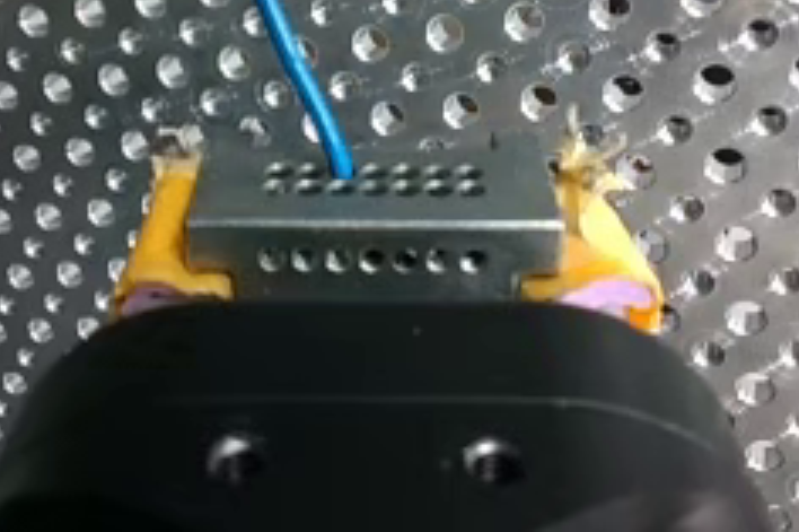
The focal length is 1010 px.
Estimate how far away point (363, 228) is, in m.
0.114
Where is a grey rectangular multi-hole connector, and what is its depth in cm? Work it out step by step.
Position in the image: (438, 228)
Opposite edges: (191, 234), (560, 216)
Apparent span = √((560 − 191)² + (234 − 216)²) = 369 px
True span ≈ 4.2 cm
Depth = focal length × true span ÷ apparent span = 1010 × 4.2 ÷ 369 = 11.5 cm
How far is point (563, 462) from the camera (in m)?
0.073
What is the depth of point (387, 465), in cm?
7.3
